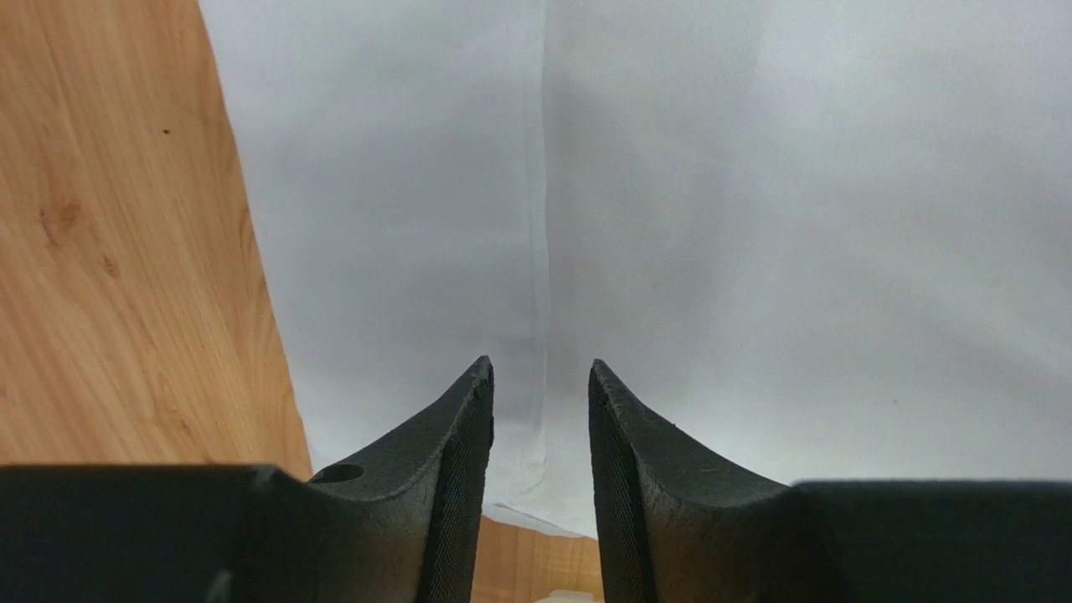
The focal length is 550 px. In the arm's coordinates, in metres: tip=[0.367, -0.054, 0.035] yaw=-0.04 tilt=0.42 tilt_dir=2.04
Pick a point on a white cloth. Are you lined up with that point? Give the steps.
White cloth: pixel (806, 152)
Going straight down, the gripper lands at: (557, 331)
Error right in the image ≈ 0.060 m
Error up in the image ≈ 0.059 m
Image right, in the arm's axes = (cos(yaw), sin(yaw)) = (cos(-0.04), sin(-0.04)) = (0.999, -0.040)
Image up, in the arm's axes = (-sin(yaw), cos(yaw)) = (0.040, 0.999)
Move = error right · image right + error up · image up = 0.060 · (0.999, -0.040) + 0.059 · (0.040, 0.999) = (0.062, 0.057) m
Target = tip + move = (0.367, -0.054) + (0.062, 0.057) = (0.429, 0.003) m
Length of the move = √(0.062² + 0.057²) = 0.084 m
Lined up (within 0.02 m)? 0.084 ≥ 0.02, so no
